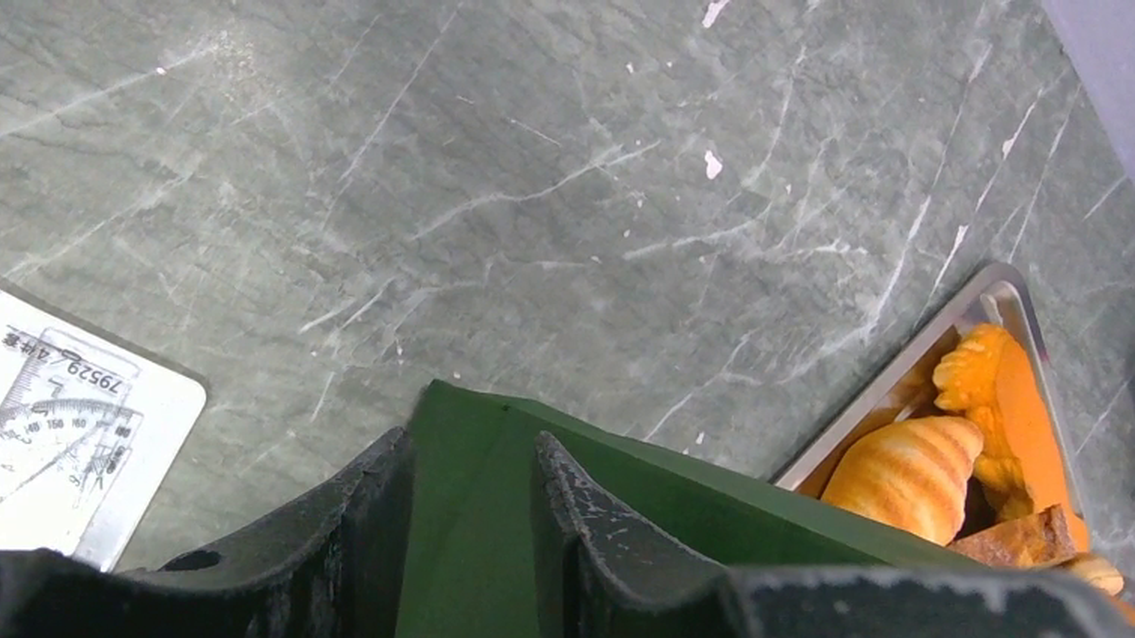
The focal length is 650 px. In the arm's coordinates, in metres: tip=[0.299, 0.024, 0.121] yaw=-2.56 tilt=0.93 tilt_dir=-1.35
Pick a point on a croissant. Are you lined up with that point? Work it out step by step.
Croissant: pixel (898, 482)
Going straight down, the gripper lands at: (352, 398)
Offset right in the image: about 0.283 m
Offset up in the image: about -0.048 m
Image right, in the arm's axes = (cos(yaw), sin(yaw)) = (cos(-2.56), sin(-2.56)) = (-0.836, -0.549)
Image up, in the arm's axes = (-sin(yaw), cos(yaw)) = (0.549, -0.836)
Move = offset right * image right + offset up * image up = 0.283 * (-0.836, -0.549) + (-0.048) * (0.549, -0.836) = (-0.263, -0.115) m
New position = tip + move = (0.299, 0.024) + (-0.263, -0.115) = (0.036, -0.091) m
Length of the move = sqrt((-0.263)^2 + (-0.115)^2) = 0.287 m
Lined up (within 0.02 m)? 0.287 >= 0.02, so no
